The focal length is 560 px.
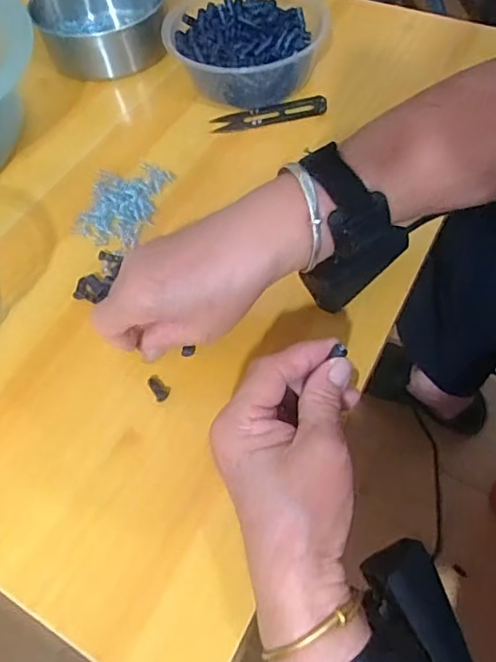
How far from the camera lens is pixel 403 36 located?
0.498 meters

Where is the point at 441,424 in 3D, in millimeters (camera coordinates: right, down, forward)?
(265, 124, 769)

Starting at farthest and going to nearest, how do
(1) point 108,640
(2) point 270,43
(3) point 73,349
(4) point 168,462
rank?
(2) point 270,43, (3) point 73,349, (4) point 168,462, (1) point 108,640

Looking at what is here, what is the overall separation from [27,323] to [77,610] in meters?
0.177

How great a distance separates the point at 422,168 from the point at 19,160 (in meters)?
0.339

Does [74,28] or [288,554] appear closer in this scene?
[288,554]

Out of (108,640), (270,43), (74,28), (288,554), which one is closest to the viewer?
(288,554)

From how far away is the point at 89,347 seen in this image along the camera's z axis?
1.205ft

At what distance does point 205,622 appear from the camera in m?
0.288

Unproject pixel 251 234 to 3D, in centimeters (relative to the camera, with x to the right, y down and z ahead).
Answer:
(0.2, -5.3, 29.5)

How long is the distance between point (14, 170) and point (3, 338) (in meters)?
0.160

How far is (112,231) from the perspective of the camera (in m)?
0.410

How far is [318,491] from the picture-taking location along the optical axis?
0.247 meters

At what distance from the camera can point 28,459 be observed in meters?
0.333

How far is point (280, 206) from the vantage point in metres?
0.293

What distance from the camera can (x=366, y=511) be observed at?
753 millimetres

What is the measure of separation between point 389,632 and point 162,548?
0.381 feet

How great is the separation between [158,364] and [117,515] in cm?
8.8

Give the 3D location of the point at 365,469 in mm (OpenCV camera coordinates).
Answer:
(159, 181, 769)

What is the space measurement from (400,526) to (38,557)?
21.62 inches

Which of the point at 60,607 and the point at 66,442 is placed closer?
the point at 60,607

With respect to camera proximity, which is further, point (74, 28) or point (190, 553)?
point (74, 28)

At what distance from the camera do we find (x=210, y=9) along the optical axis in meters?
0.471
